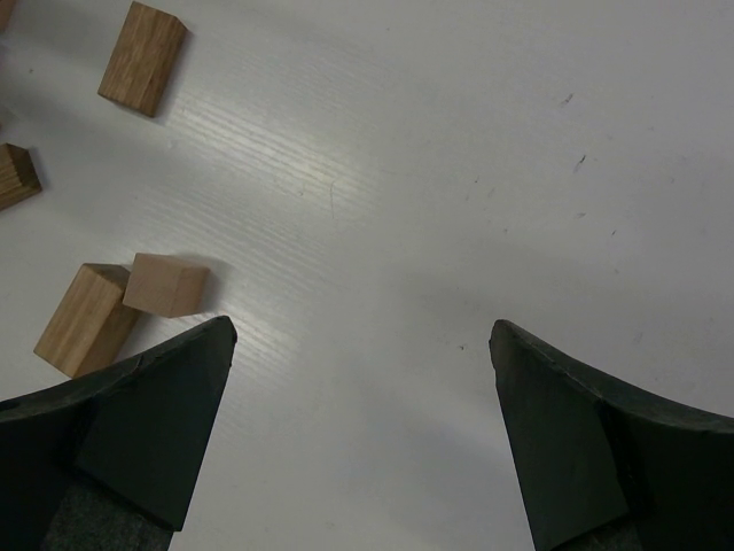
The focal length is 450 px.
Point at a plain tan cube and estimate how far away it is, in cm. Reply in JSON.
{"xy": [166, 284], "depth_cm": 24.4}
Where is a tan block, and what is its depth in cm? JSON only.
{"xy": [149, 45], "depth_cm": 26.0}
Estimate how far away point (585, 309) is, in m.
0.249
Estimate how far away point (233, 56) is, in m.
0.271
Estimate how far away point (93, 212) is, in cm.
28.0
